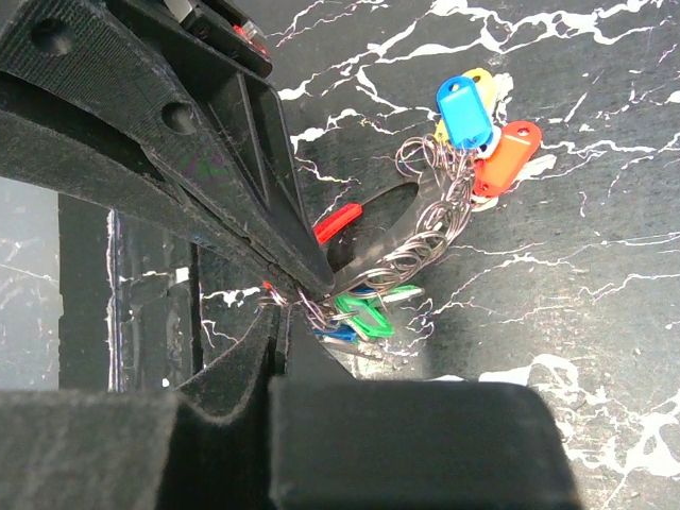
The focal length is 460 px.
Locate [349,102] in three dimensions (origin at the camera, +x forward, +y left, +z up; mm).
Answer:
(292, -5, 96)

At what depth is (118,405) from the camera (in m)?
0.032

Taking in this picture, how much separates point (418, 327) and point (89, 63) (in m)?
0.208

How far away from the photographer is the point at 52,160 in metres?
0.110

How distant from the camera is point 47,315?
341 mm

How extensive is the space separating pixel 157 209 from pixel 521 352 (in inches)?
7.67

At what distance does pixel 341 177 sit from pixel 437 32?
0.339ft

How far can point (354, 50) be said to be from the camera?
0.296m

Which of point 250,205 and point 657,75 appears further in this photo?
point 657,75

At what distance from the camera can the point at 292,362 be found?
0.301 feet

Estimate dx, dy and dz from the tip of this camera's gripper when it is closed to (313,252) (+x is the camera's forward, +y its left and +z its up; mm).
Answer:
(14, -10, 20)

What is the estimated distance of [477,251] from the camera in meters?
0.257

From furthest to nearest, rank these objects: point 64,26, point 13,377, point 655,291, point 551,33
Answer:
point 13,377
point 551,33
point 655,291
point 64,26

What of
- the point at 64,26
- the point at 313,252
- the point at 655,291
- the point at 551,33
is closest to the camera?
the point at 64,26

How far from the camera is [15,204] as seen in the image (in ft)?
1.214

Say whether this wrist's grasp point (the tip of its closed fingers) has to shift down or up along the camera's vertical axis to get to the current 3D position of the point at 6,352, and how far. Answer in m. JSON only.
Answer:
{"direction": "down", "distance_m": 0.060}

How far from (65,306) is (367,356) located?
0.238 m

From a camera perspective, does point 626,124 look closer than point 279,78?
Yes

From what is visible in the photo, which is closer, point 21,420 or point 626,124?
point 21,420

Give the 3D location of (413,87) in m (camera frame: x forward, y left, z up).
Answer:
(0.281, -0.044, 0.100)

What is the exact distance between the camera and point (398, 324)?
0.864 ft

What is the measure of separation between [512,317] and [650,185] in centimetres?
9.2

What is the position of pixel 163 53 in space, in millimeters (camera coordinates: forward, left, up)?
(122, 48, 55)

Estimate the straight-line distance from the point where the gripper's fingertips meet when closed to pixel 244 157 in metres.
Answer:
0.052

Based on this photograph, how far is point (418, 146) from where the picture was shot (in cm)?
27.4

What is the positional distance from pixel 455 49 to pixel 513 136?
66 millimetres

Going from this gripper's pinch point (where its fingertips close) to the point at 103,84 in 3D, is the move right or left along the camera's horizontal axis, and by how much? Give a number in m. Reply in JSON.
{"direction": "left", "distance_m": 0.034}
